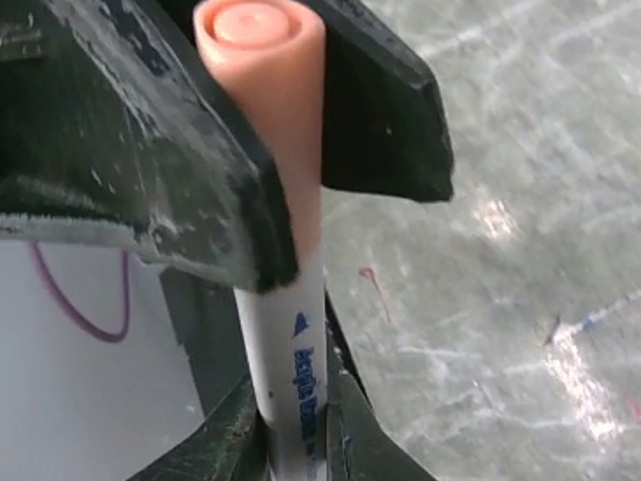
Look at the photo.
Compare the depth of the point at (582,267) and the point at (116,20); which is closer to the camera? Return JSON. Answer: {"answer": "point at (116,20)"}
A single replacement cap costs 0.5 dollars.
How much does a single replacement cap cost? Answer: A single replacement cap costs 0.5 dollars.
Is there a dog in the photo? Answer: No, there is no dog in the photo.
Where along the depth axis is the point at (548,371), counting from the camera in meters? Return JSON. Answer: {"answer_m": 0.334}
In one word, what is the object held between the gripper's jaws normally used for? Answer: Writing
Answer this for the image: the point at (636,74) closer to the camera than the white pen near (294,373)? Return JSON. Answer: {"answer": false}
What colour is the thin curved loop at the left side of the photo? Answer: Purple
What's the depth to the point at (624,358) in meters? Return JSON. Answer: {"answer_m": 0.314}
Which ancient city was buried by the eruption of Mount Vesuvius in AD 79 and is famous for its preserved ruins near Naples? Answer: Pompeii
